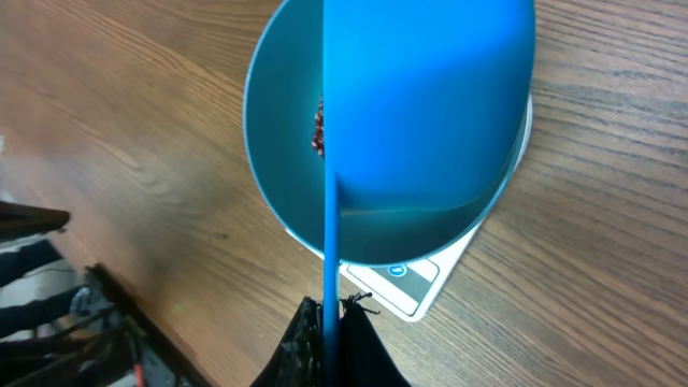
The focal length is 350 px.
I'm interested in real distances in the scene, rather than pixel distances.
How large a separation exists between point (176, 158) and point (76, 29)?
0.291 m

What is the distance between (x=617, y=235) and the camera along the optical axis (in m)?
0.220

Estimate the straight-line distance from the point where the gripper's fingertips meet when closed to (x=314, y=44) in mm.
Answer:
195

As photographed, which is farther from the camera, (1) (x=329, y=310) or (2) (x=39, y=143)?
(2) (x=39, y=143)

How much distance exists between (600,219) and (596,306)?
0.059m

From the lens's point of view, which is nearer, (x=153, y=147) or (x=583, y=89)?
(x=583, y=89)

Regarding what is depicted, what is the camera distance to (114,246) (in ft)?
1.750

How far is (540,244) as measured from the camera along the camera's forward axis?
24.3cm

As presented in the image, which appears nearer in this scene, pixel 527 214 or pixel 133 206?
pixel 527 214

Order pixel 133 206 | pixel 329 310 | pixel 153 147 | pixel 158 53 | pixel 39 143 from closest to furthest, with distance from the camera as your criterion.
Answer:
pixel 329 310 < pixel 158 53 < pixel 153 147 < pixel 133 206 < pixel 39 143

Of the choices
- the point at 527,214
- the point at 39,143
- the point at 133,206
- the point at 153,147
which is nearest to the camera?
the point at 527,214

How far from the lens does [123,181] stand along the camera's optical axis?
50.0 cm

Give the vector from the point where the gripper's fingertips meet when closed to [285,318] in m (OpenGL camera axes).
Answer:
(-0.059, -0.100, -0.275)

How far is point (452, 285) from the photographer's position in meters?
0.277

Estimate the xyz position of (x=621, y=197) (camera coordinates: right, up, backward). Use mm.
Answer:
(176, -4, -217)

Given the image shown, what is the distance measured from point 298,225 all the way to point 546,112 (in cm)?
18.2

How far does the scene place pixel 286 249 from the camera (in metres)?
0.358

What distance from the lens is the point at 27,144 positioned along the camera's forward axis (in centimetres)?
65.3

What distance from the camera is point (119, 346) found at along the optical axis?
45.9 centimetres

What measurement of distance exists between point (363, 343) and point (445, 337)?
0.816 feet

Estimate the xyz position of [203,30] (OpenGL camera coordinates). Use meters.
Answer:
(-0.152, 0.178, -0.383)

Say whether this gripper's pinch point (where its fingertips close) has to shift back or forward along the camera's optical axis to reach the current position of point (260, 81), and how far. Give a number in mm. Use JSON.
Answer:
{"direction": "forward", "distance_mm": 133}

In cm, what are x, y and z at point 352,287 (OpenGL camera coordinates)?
(1.0, -8.9, -32.4)

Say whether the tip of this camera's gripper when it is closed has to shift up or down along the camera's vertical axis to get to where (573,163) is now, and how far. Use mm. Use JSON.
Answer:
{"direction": "up", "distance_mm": 53}

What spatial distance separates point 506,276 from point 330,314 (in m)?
0.224

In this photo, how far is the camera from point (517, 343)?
0.257 meters

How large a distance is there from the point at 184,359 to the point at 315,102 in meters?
0.409
